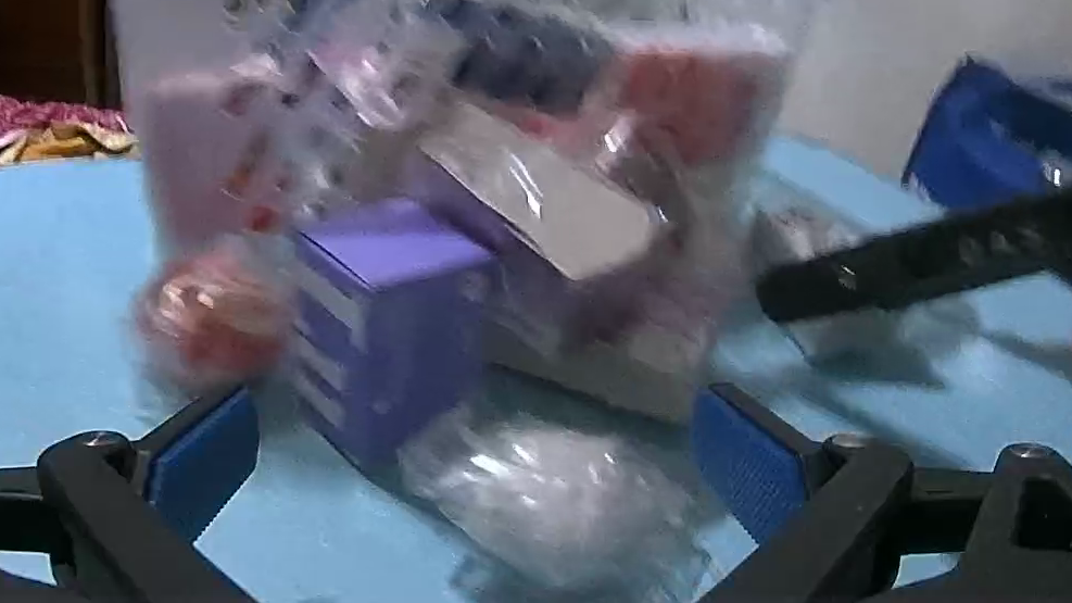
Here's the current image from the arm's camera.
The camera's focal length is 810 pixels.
Input: Please check if the purple box's width goes beyond 2 centimeters.
Output: yep
Input: The purple box is how far from the camera?
Output: I'd estimate 18.1 centimeters.
